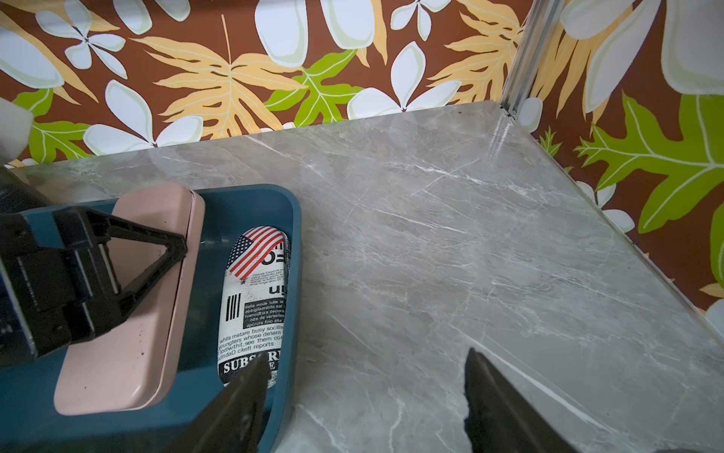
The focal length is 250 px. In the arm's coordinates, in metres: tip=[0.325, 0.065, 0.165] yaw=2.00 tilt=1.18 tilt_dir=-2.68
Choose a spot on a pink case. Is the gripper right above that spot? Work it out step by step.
Pink case: at (119, 370)
Spot straight below the gripper: (375, 422)
Error right in the picture ≈ -0.166 m
Error up in the picture ≈ 0.017 m
Picture right, in the arm's axes = (cos(yaw), sin(yaw)) = (cos(2.00), sin(2.00)) = (-0.416, 0.909)
Picture up, in the arm's axes = (-sin(yaw), cos(yaw)) = (-0.909, -0.416)
Move = error right × picture right + error up × picture up = -0.166 × (-0.416, 0.909) + 0.017 × (-0.909, -0.416) = (0.054, -0.158) m
New position = tip + move = (0.325, 0.065) + (0.054, -0.158) = (0.379, -0.093) m
Length of the move = √(0.054² + (-0.158)²) = 0.167 m
Lined up (within 0.02 m)? 0.167 ≥ 0.02, so no
